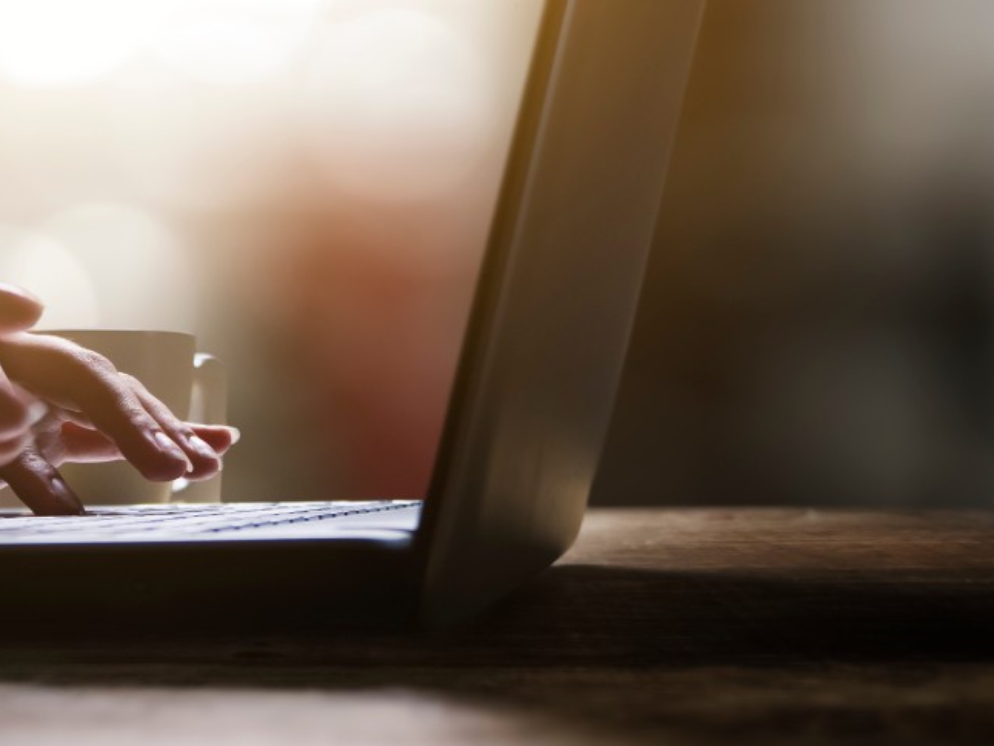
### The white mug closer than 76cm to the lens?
Yes.

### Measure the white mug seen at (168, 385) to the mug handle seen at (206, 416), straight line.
About 11.0cm.

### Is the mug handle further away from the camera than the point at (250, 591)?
Yes.

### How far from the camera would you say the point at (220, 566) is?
About 20.6cm.

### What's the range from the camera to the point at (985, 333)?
About 98.6cm.

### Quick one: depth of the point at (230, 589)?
About 20.9cm.

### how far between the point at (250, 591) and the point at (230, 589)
About 0.3cm.

